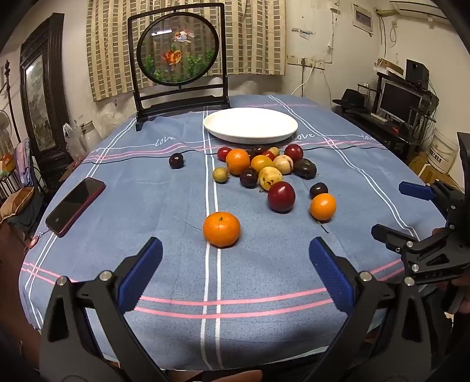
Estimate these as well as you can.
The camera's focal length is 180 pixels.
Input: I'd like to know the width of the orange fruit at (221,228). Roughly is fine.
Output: 0.04 m
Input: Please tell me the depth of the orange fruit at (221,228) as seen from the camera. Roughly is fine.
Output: 0.20 m
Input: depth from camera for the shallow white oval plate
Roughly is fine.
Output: 0.51 m
